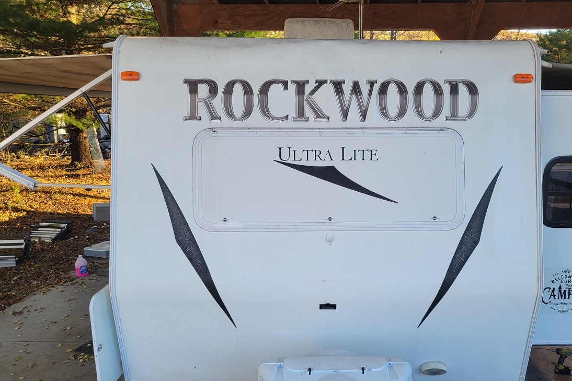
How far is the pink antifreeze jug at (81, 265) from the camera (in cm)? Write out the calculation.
Edge pixels: (80, 254), (82, 276)
Real span ≈ 31.5 cm
Span in the image = sqrt((82 - 80)^2 + (276 - 254)^2) = 22 px
Focal length ≈ 480 px
Depth = focal length * real span / span in the image = 480 * 31.5 / 22 = 687.3 cm
